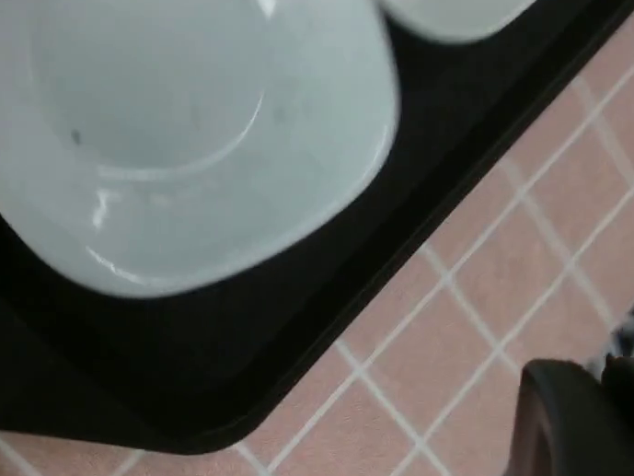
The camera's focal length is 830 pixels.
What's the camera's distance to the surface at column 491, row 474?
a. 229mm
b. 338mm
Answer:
b. 338mm
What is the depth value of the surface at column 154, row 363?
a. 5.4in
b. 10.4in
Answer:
b. 10.4in
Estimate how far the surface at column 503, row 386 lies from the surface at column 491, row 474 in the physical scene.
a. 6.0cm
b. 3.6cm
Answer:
b. 3.6cm
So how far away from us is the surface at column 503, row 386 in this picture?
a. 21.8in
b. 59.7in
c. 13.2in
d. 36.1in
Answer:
c. 13.2in
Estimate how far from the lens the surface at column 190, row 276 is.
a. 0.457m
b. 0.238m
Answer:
b. 0.238m
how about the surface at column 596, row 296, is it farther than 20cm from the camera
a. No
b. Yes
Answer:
b. Yes
